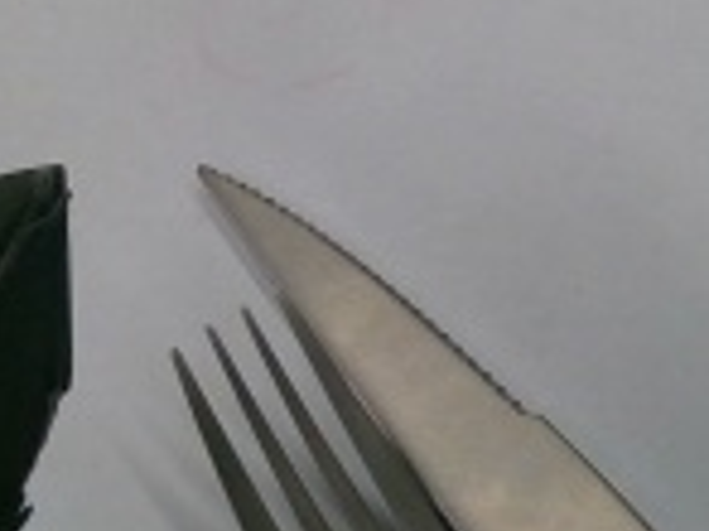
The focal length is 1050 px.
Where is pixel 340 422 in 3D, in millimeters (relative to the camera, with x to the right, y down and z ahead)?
(-2, 22, 155)

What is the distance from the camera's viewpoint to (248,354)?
0.534 feet

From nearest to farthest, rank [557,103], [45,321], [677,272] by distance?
[45,321]
[677,272]
[557,103]

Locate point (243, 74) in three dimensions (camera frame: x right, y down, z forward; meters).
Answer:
(-0.021, -0.037, 0.199)

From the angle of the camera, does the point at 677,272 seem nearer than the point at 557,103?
Yes

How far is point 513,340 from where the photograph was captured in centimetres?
16.0

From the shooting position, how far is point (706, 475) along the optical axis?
0.146 metres

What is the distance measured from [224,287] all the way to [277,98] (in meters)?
0.043

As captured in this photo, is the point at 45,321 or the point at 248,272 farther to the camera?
the point at 248,272

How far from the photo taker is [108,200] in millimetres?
184

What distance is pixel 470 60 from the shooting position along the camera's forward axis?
195 millimetres

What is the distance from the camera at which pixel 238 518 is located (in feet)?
0.482

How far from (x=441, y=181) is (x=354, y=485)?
0.056m

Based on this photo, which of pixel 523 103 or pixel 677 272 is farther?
pixel 523 103

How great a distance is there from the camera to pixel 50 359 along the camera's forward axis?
9.1 centimetres

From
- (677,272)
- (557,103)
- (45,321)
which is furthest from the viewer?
(557,103)

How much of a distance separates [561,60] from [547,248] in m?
0.043

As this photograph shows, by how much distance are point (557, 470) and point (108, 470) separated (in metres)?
0.063

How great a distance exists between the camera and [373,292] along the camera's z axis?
0.167m

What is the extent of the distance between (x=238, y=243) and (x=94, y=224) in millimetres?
27

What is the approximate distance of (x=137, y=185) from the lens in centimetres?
18.5

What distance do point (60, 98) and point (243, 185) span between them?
0.151 ft

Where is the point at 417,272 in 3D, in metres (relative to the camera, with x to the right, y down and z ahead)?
(0.010, 0.001, 0.169)
